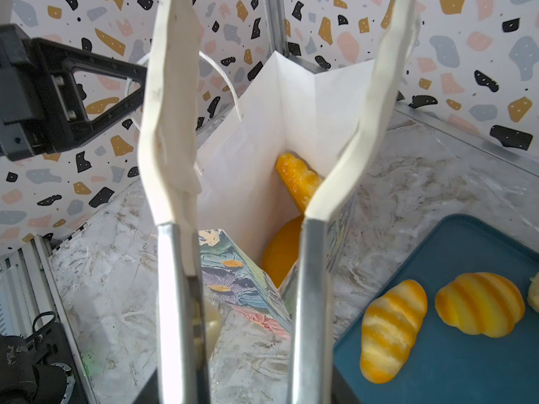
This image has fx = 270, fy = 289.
Query: So how far away from us is the striped roll at (391, 328) in this picture?
Result: ~0.335 metres
Query: Roughly how far is the dark-teal tray at (495, 383) from the paper bag at (254, 162) in the actual scene?
Result: ~0.361 metres
Query: Need depth of the striped bun at (479, 303) from the camera.
Result: ~0.319 metres
Query: What would the striped roll at (391, 328) measure tip to tip?
Result: ~0.128 metres
